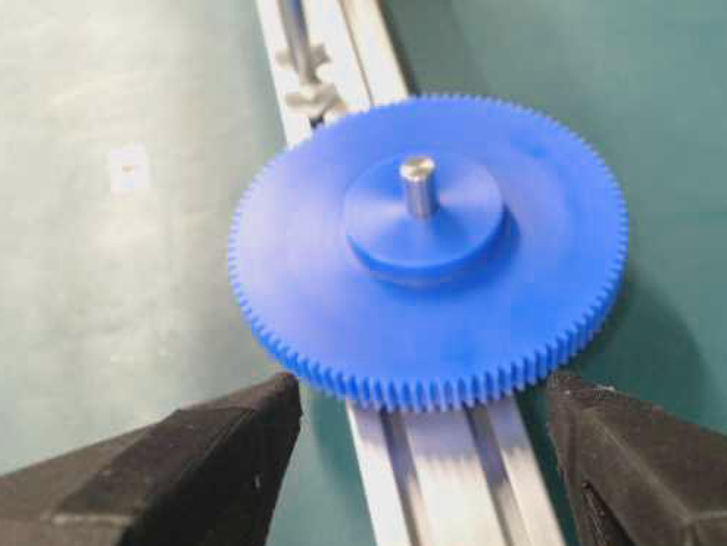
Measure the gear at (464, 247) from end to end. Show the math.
True span: about 14.6 cm
Endpoints: (233, 283), (625, 223)
Apparent span = sqrt((625 - 233)^2 + (283 - 223)^2) = 397 px
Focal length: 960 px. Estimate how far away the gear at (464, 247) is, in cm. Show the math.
Distance from the camera = focal length * true span / apparent span = 960 * 14.6 / 397 = 35.3 cm
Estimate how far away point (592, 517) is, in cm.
14.6
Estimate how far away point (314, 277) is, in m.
0.350
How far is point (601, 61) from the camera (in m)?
0.485
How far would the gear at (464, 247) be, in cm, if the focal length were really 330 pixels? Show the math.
Distance from the camera = focal length * true span / apparent span = 330 * 14.6 / 397 = 12.1 cm
